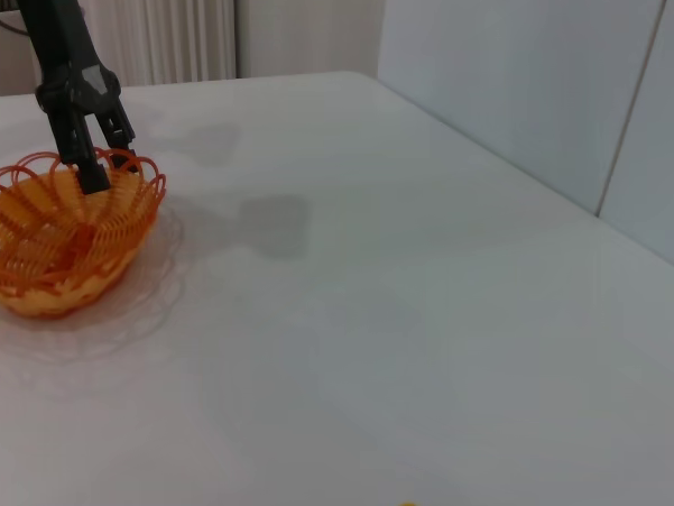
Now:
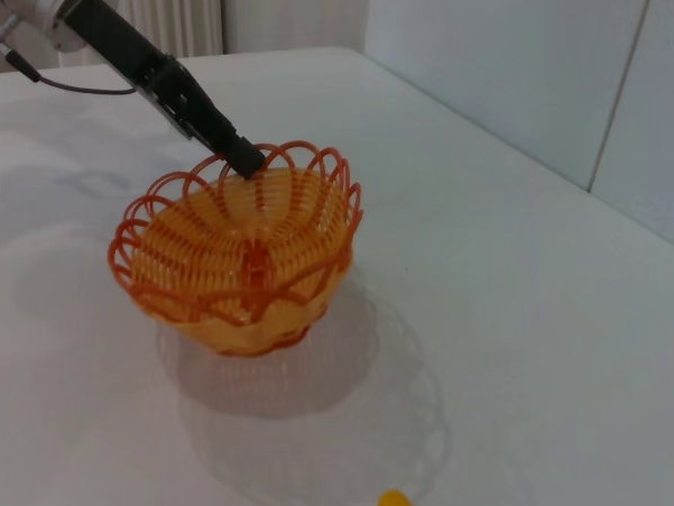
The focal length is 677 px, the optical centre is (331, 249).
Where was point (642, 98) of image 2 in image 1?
[649, 126]
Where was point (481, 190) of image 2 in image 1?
[492, 214]
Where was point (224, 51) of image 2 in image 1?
[238, 74]
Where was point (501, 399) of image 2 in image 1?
[513, 419]
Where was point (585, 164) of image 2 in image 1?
[594, 190]
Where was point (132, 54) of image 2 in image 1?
moved
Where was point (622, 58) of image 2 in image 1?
[630, 88]
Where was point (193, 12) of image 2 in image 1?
[208, 37]
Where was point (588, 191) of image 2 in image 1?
[596, 215]
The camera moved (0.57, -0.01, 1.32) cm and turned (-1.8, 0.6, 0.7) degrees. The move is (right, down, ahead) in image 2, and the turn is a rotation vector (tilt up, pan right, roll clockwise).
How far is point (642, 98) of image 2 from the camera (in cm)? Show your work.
In image 1: (649, 126)
Lens distortion: small
Corrected for the turn = (649, 126) rotated by (1.8, -0.6, -0.7) degrees = (641, 101)
Shift in y = 101 - 98 = 3 px, too small to triangulate
Estimated depth ≈ 50.1 cm
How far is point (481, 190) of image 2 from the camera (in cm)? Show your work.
In image 1: (492, 214)
Lens distortion: small
Corrected for the turn = (492, 214) rotated by (1.8, -0.6, -0.7) degrees = (484, 191)
Shift in x = 484 - 481 = 3 px, too small to triangulate
Estimated depth ≈ 55.3 cm
